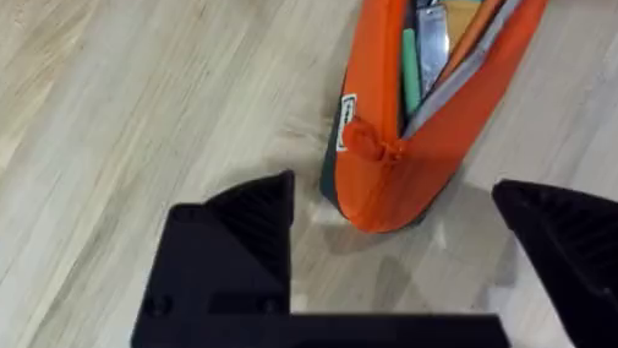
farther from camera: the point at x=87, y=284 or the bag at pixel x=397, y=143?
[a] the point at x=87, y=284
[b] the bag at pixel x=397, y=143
a

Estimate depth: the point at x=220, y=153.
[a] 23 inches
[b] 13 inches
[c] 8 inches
b

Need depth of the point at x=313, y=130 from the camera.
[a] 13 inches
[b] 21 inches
a

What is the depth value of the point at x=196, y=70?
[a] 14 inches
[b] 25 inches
a

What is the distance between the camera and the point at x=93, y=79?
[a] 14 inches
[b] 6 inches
a

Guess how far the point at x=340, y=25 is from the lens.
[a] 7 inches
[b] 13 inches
b

